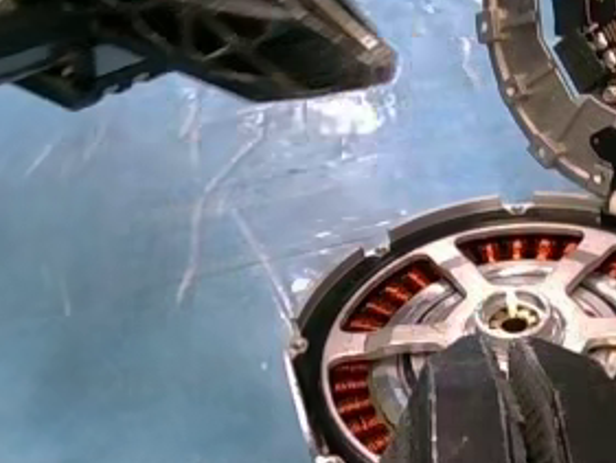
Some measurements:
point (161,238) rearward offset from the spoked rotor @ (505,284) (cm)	12.0
